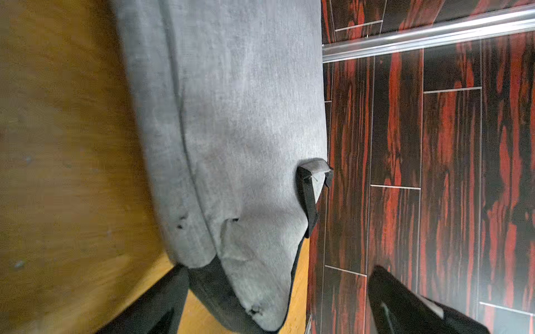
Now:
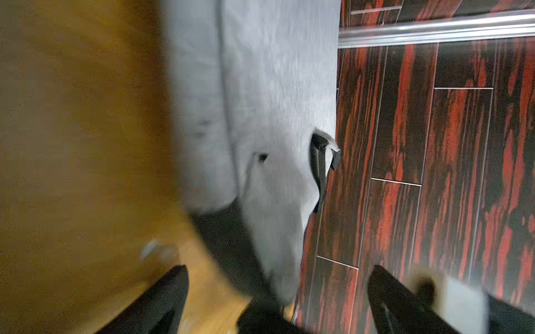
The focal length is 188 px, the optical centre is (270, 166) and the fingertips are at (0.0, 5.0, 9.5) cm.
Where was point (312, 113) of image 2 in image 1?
[293, 151]
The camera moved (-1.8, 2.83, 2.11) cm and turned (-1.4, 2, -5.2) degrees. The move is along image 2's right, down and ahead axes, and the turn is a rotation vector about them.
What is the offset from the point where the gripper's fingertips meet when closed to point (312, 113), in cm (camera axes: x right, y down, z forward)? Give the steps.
Match in image 1: (293, 151)
Lens distortion: small
Corrected for the turn = (293, 151) rotated by (1.4, -2, 5.2) degrees = (288, 148)
Parallax in y = 148 - 113 = 35 px
Pixels from centre = 148 - 166 = -18 px
Depth = (focal length * move down - pixels from centre * move ahead) / parallax = (188 * 2.83 - (-18) * 2.11) / 35 = (532.04 - (-37.98)) / 35 = 570.02 / 35 = 16.3 cm
Right of the camera: about 3.7 cm
Down from the camera: about -4.4 cm
Offset = (right, down, depth) - fingertips = (3.7, -4.4, 16.3) - (0.0, 5.0, 9.5) = (3.7, -9.4, 6.8) cm
Between the fingers? no
